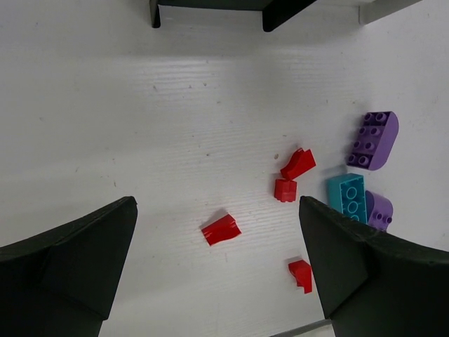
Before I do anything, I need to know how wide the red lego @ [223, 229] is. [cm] Best guess: 1.9 centimeters.
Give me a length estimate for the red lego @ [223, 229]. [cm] That's around 3.2 centimeters.
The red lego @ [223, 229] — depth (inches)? Around 10.3 inches.
